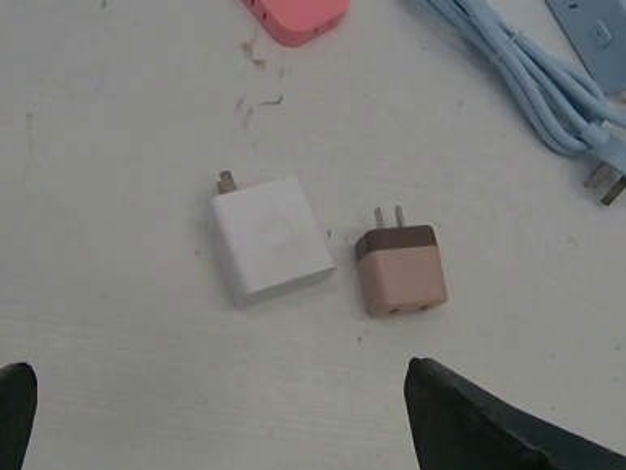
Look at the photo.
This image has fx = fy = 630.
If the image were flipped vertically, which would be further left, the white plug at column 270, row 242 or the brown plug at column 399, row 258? The white plug
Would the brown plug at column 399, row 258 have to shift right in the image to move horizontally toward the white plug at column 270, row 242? No
